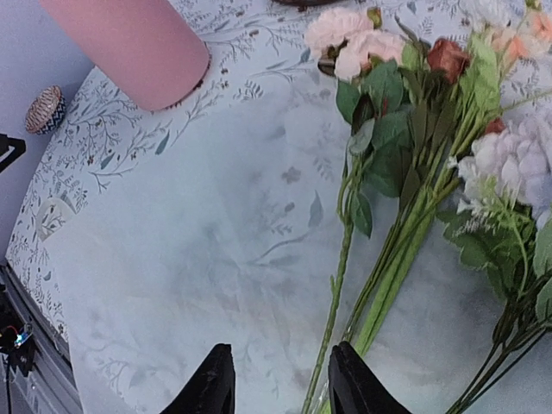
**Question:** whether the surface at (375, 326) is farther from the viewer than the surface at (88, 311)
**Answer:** nope

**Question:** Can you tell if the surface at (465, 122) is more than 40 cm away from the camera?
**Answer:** nope

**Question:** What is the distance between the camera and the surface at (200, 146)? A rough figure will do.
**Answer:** 30 cm

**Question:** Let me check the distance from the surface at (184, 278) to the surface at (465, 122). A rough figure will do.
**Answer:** 27 cm

